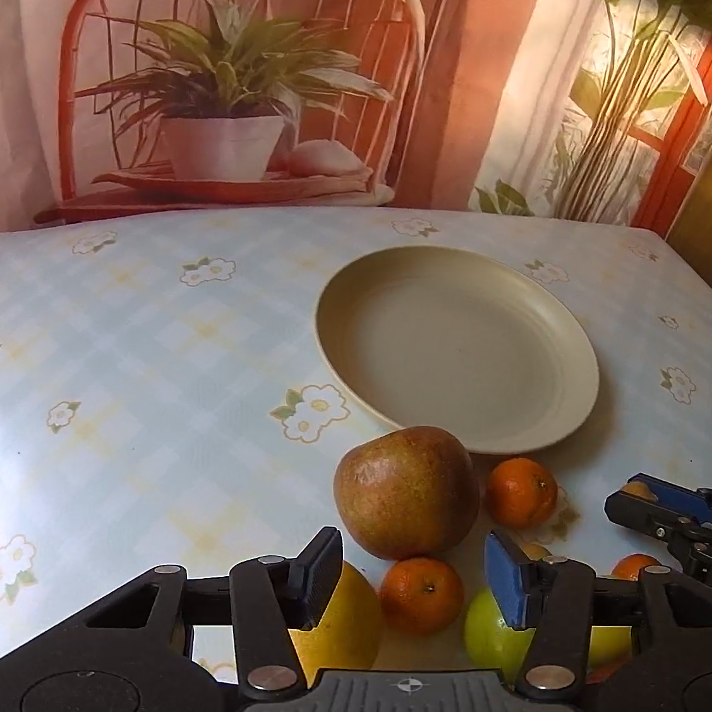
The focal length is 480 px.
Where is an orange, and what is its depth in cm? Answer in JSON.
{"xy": [421, 594], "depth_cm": 20.0}
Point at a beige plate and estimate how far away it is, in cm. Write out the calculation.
Location: (443, 337)
Opposite edges: (318, 301), (596, 393)
Size in the image = √((596 - 318)² + (393 - 301)²) = 293 px
Actual size ≈ 19.7 cm
Depth = focal length × actual size / size in the image = 480 × 19.7 / 293 = 32.3 cm
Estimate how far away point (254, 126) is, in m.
0.425
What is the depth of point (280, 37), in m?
0.346
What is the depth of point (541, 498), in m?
0.242
